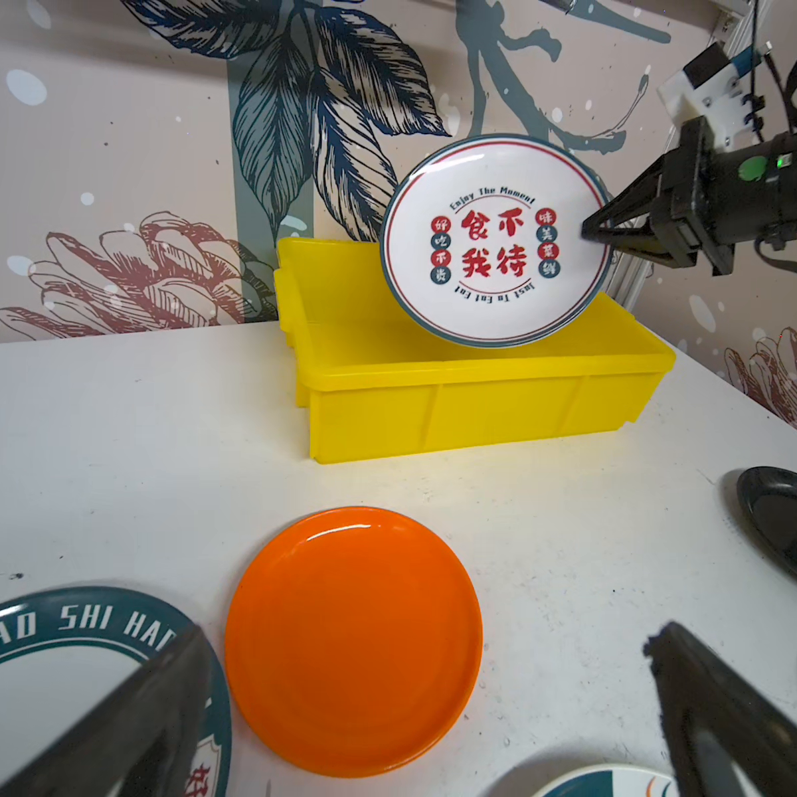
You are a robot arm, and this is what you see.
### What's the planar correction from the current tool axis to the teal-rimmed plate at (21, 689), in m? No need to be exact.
left: 0.20, down: 0.14

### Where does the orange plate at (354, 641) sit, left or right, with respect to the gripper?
left

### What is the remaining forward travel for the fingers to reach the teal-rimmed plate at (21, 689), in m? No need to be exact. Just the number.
0.07

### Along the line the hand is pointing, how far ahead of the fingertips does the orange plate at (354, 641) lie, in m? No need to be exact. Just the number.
0.12

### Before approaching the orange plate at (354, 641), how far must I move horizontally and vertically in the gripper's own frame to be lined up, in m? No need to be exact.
left: 0.05, down: 0.16

